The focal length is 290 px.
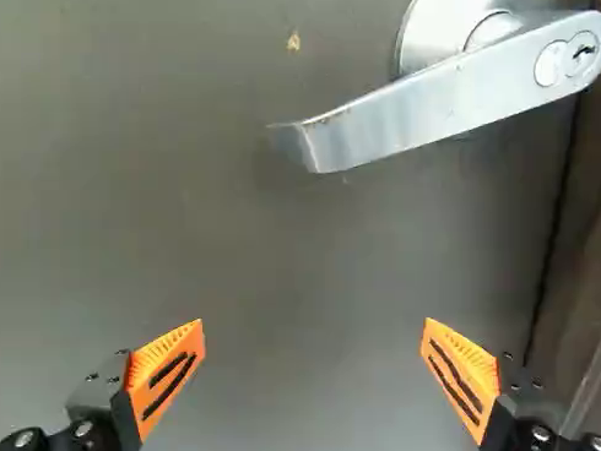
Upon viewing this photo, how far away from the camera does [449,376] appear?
0.461ft

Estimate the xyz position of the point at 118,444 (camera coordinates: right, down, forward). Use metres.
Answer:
(-0.069, 0.083, 0.102)

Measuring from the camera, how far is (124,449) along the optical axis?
0.105 metres

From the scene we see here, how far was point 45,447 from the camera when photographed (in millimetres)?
94

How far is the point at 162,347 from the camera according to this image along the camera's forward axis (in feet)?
0.467

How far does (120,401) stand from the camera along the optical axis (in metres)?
0.106

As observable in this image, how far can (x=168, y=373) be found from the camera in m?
0.141

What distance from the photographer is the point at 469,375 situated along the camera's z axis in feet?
0.402

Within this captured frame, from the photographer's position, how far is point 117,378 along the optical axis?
0.116 meters

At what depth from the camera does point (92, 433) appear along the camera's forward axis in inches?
3.68
